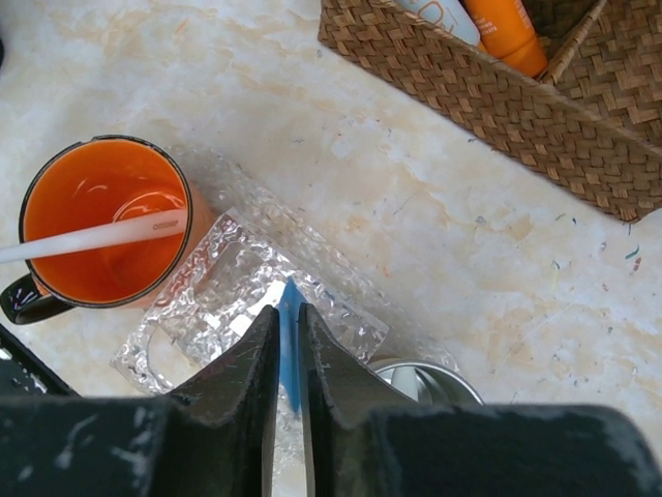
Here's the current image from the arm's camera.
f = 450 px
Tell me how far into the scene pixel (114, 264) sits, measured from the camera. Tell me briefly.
From the lens, pixel (114, 264) is about 27.0 centimetres away.
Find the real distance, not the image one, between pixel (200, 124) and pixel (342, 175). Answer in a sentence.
Taking depth into account, pixel (200, 124) and pixel (342, 175) are 10.9 centimetres apart.
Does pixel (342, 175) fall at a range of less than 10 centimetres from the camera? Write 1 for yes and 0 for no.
0
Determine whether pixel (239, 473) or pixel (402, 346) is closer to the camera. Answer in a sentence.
Measured from the camera, the closer of pixel (239, 473) and pixel (402, 346) is pixel (239, 473).
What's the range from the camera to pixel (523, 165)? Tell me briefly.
Pixel (523, 165) is at a depth of 32.2 centimetres.
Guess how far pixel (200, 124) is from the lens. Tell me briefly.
In camera coordinates, pixel (200, 124) has a depth of 31.7 centimetres.
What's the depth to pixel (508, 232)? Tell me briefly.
The depth of pixel (508, 232) is 31.5 centimetres.
